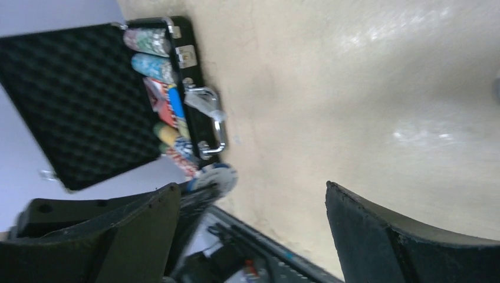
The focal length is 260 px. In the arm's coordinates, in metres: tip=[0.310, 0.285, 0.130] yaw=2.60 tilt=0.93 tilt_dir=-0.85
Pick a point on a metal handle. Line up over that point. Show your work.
Metal handle: at (207, 151)
Going straight down, the gripper lands at: (363, 130)
Error right in the picture ≈ -0.232 m
Error up in the picture ≈ -0.132 m
Picture right, in the arm's axes = (cos(yaw), sin(yaw)) = (cos(2.60), sin(2.60)) = (-0.857, 0.516)
Picture up, in the arm's axes = (-sin(yaw), cos(yaw)) = (-0.516, -0.857)
Move = error right · picture right + error up · picture up = -0.232 · (-0.857, 0.516) + (-0.132) · (-0.516, -0.857) = (0.267, -0.007) m
Target = tip + move = (0.310, 0.285) + (0.267, -0.007) = (0.577, 0.278) m
Length of the move = √(0.267² + (-0.007)²) = 0.267 m
Lined up already (within 0.02 m)? 0.267 ≥ 0.02, so no
